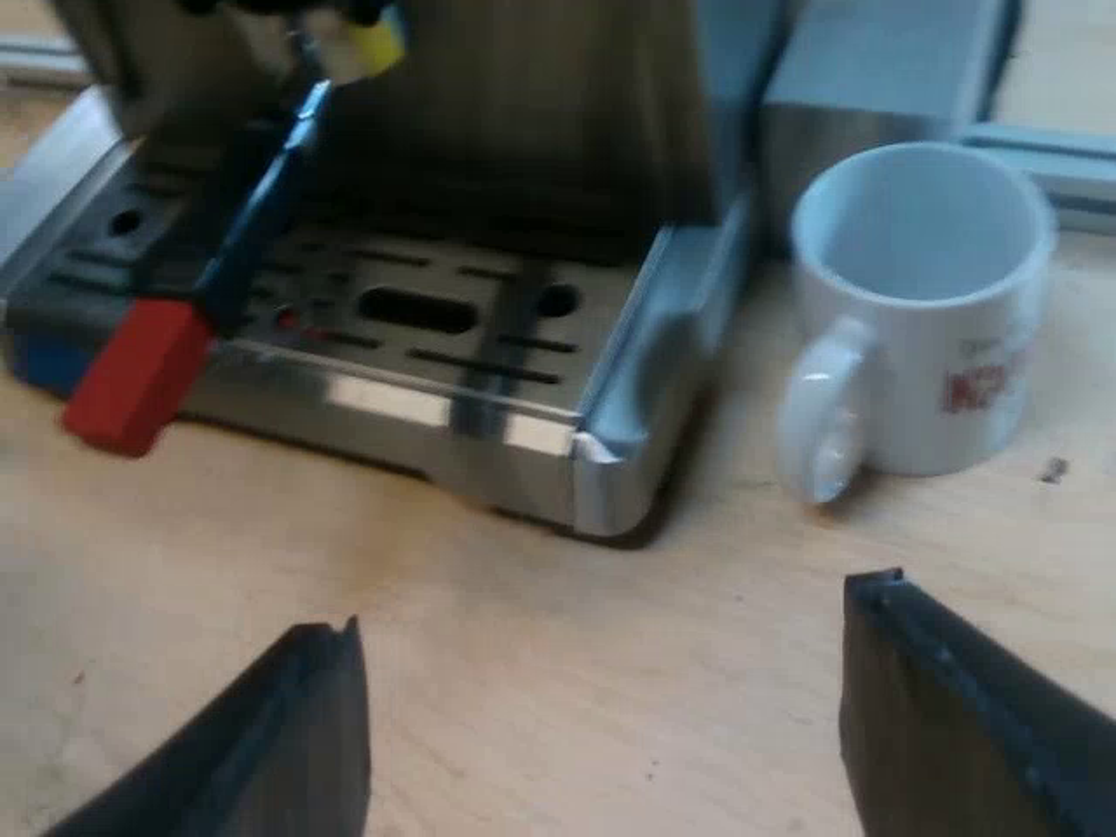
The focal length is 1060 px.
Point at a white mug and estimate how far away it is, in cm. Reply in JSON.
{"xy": [925, 306], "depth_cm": 33.9}
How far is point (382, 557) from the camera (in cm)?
43.2
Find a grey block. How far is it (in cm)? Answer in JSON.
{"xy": [881, 88], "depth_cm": 42.8}
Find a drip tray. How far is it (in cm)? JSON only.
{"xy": [436, 323], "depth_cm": 43.6}
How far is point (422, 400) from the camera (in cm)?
40.5
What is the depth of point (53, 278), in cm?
48.6
